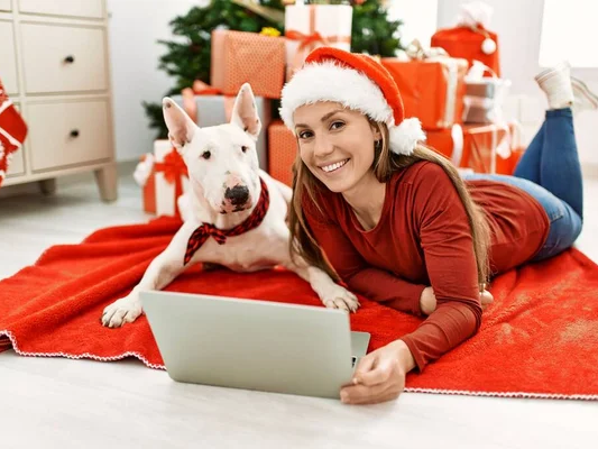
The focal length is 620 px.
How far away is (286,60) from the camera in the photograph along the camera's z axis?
2.44 meters

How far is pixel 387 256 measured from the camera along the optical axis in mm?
1395

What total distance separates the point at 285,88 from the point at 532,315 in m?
0.73

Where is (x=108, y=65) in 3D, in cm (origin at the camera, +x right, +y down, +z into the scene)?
(-82, -68, 270)

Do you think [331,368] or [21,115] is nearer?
[331,368]

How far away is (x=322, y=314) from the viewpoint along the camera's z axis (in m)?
0.93

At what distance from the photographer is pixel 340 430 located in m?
0.99

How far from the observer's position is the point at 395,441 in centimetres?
96

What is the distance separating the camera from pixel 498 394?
1.08 metres

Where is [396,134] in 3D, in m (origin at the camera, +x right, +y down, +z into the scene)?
(0.20, -0.18, 1.27)

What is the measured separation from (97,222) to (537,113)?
218 cm

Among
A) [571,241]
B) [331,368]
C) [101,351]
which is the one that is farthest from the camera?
[571,241]

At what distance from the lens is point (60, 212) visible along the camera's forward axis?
255 centimetres

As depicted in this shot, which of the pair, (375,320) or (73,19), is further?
(73,19)

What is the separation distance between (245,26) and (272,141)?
55 cm

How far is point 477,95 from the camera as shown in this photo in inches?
101

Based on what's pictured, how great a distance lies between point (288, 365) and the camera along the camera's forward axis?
41.3 inches

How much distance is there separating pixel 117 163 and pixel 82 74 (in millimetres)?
796

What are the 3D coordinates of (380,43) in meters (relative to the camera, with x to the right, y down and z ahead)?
(0.37, -0.81, 2.80)

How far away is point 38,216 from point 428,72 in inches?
63.5

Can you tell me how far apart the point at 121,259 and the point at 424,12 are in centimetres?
257

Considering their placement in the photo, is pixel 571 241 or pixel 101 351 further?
pixel 571 241

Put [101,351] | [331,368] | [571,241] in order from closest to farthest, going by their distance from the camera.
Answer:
[331,368] < [101,351] < [571,241]
